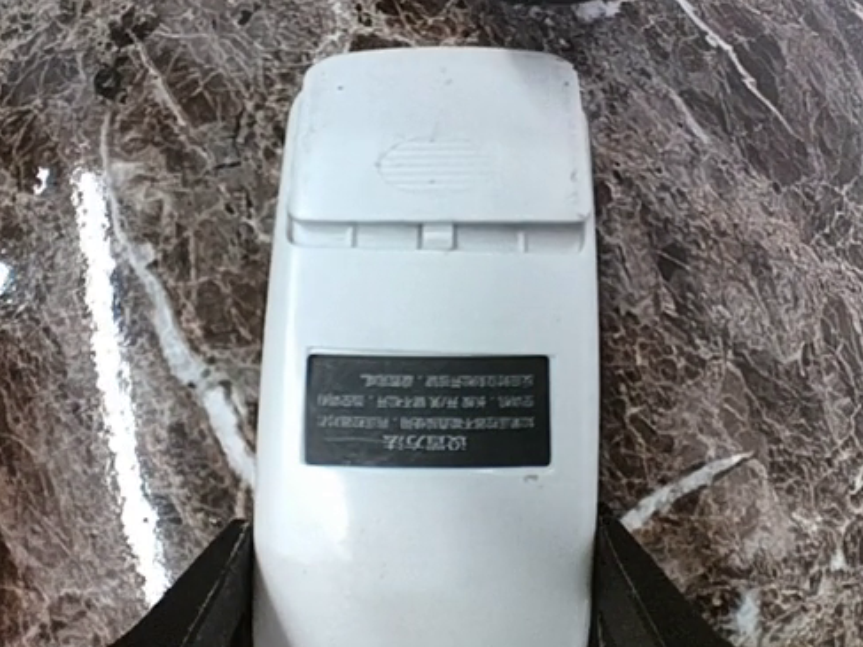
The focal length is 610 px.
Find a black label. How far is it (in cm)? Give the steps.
Location: (378, 410)
Endpoints: (305, 410), (548, 412)
Size in pixels = √((548 - 305)² + (412 - 410)²) = 243 px
Actual size ≈ 3.7 cm
Distance from the camera = focal length · actual size / size in pixels = 610 · 3.7 / 243 = 9.3 cm
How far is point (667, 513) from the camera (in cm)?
11.0
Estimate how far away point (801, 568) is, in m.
0.11
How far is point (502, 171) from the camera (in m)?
0.10
